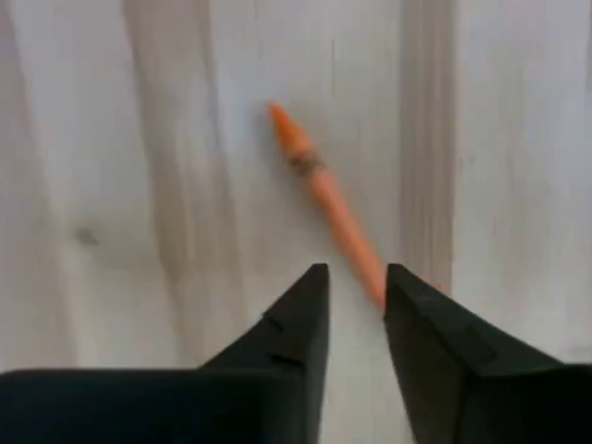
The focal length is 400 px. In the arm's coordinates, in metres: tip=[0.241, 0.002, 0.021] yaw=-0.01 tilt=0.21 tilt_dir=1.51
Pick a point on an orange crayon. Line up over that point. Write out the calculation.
Orange crayon: at (328, 202)
Going straight down, the gripper lands at: (357, 262)
Offset right in the picture ≈ -0.009 m
Offset up in the picture ≈ 0.021 m
Picture right, in the arm's axes = (cos(yaw), sin(yaw)) = (cos(-0.01), sin(-0.01)) = (1.000, -0.010)
Picture up, in the arm's axes = (-sin(yaw), cos(yaw)) = (0.010, 1.000)
Move = offset right × picture right + offset up × picture up = -0.009 × (1.000, -0.010) + 0.021 × (0.010, 1.000) = (-0.009, 0.021) m
Goal = tip + move = (0.241, 0.002) + (-0.009, 0.021) = (0.232, 0.023) m
Distance to move = √((-0.009)² + 0.021²) = 0.023 m
Lined up before moving (within 0.02 m)? 0.023 ≥ 0.02, so no
